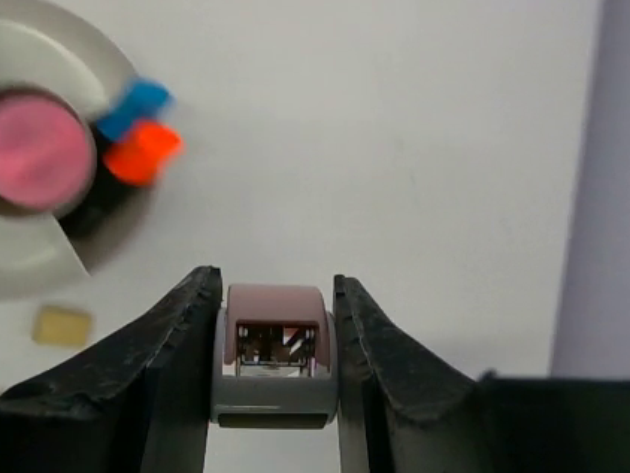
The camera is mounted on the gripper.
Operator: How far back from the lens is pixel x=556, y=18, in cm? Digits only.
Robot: 63.3
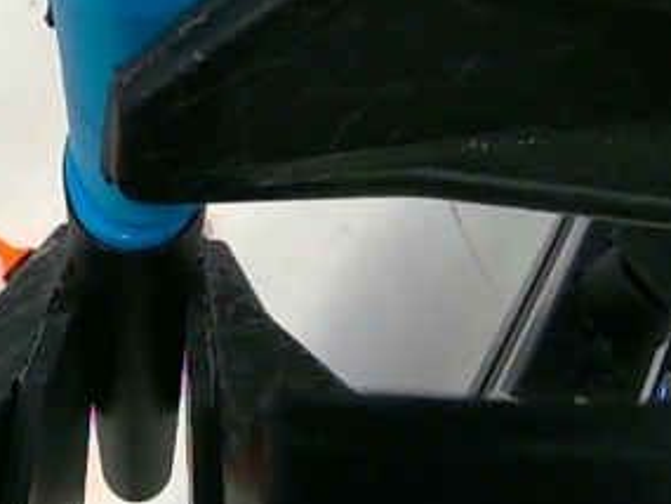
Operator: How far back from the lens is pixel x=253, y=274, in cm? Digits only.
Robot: 59.8
